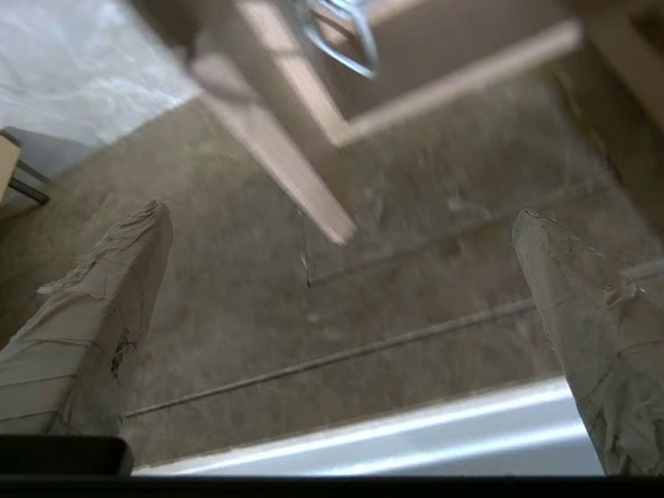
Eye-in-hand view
How far is the spot at pixel 7,293 from where the picture was taken? Answer in a sentence.
From the viewpoint of this photo, the spot at pixel 7,293 is 72.0 cm away.
Locate the dark stone floor and estimate the distance from the camera (centimeters). It may not be in the frame, in which case answer "not visible".
252,326, 47.5 cm
Given 70 cm, is the spot at pixel 442,293 nearer the camera than that?
yes
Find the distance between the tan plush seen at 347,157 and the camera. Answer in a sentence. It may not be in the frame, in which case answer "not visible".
not visible
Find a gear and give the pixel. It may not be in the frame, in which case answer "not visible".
not visible
